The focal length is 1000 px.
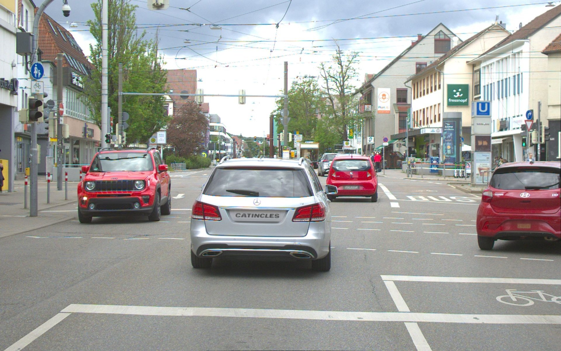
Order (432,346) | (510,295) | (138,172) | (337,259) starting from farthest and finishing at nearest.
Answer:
(138,172) → (337,259) → (510,295) → (432,346)

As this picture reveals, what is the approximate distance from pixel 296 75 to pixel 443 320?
5966cm

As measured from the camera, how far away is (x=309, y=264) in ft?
39.3

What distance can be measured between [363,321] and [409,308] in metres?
0.98

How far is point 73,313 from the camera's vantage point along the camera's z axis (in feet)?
31.2

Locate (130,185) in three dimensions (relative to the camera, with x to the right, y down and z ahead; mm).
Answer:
(-3295, 301, 22314)

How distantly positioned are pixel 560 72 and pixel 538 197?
55.6 meters

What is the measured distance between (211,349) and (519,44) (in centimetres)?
7234

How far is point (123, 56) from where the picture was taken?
7684 cm

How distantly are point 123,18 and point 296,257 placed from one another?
221ft

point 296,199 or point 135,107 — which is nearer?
point 296,199

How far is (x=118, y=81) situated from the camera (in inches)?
2956

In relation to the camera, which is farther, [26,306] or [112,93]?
[112,93]

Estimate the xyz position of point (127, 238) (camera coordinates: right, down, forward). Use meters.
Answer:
(-2.77, 1.20, 18.35)

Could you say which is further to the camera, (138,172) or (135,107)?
(135,107)

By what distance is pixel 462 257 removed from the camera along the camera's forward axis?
51.0 feet

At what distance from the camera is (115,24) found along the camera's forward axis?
236 ft

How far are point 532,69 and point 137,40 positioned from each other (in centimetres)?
2988

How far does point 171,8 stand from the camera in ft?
79.8

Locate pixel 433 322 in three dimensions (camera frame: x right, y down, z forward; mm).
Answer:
(1469, 1416, 9480)

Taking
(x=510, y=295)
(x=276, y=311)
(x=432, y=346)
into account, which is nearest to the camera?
(x=432, y=346)

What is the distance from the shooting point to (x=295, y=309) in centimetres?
1004

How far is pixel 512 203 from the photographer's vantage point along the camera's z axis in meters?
15.8
